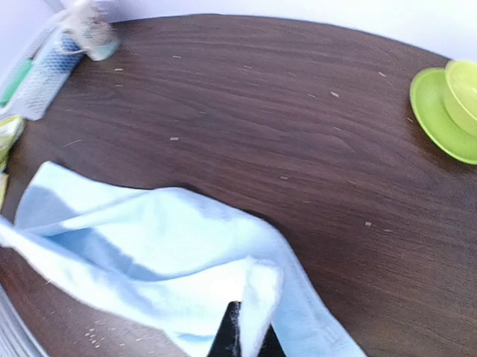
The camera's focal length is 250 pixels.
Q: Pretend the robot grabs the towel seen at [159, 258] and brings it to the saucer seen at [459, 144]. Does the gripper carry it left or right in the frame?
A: Right.
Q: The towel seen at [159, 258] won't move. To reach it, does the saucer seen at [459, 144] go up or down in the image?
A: Down.
